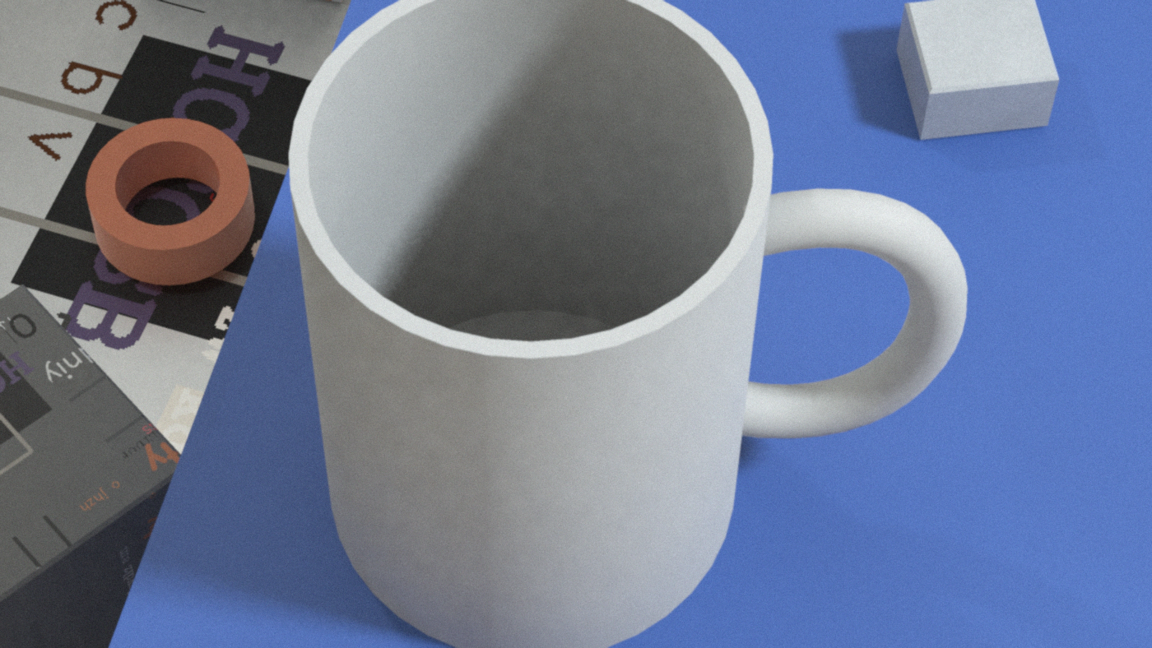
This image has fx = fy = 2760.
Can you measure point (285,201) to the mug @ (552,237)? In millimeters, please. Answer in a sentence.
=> I get 68 millimeters.
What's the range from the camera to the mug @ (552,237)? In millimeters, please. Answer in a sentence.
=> The mug @ (552,237) sits about 519 millimeters away.
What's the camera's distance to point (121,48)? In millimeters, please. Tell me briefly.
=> Estimated at 896 millimeters.
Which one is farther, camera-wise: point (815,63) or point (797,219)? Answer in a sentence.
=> I'd go with point (815,63).
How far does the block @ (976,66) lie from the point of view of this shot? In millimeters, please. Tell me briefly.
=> Close to 559 millimeters.
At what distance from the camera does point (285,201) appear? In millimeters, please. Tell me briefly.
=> 559 millimeters.
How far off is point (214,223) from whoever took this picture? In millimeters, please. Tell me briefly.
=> Close to 835 millimeters.
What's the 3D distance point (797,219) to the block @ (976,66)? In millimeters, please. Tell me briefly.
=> Roughly 123 millimeters in a straight line.
